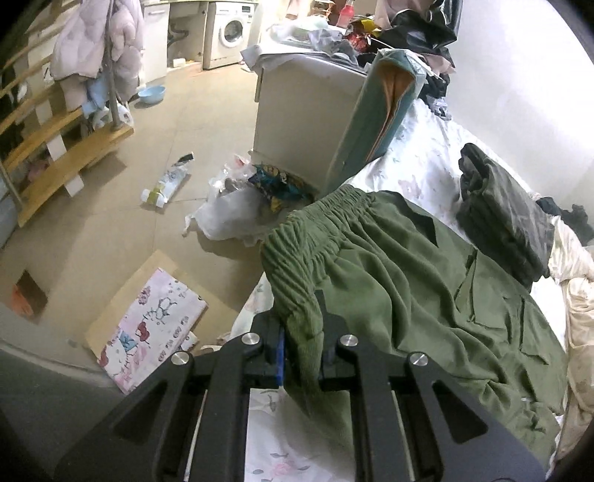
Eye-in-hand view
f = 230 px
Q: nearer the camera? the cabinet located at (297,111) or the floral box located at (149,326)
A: The floral box
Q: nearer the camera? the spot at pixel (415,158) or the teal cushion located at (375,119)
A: The teal cushion located at (375,119)
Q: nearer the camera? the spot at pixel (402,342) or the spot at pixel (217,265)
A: The spot at pixel (402,342)
